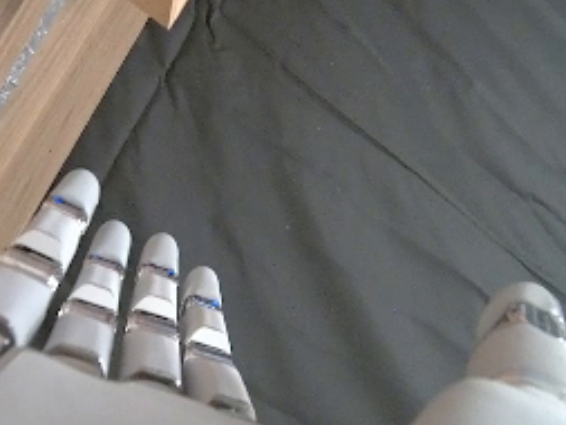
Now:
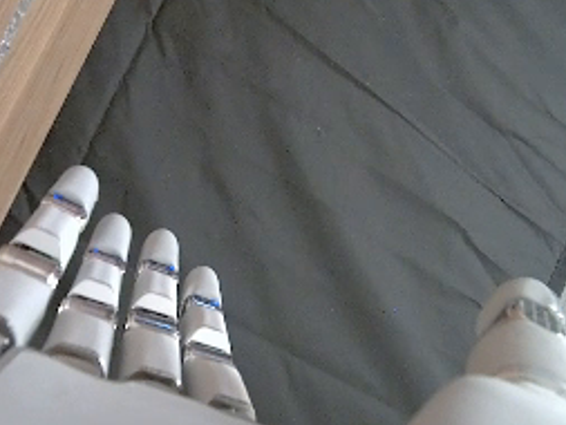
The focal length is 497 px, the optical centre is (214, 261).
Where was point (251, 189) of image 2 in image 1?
[263, 245]
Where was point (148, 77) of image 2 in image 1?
[160, 128]
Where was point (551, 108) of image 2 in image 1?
out of view
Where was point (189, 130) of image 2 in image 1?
[200, 183]
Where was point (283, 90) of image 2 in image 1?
[297, 146]
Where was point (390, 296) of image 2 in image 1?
[409, 363]
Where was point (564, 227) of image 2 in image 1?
out of view
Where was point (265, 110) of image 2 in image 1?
[278, 165]
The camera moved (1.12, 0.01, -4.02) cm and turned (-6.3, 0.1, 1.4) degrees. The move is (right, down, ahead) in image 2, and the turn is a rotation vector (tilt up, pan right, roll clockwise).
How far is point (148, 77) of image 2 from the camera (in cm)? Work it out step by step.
In image 1: (160, 128)
Lens distortion: small, but non-square pixels can throw off triangulation
Depth by eye ≈ 68.0 cm
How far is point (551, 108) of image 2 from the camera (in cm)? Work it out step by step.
In image 1: out of view, so can't triangulate
Depth by eye ≈ 85.4 cm
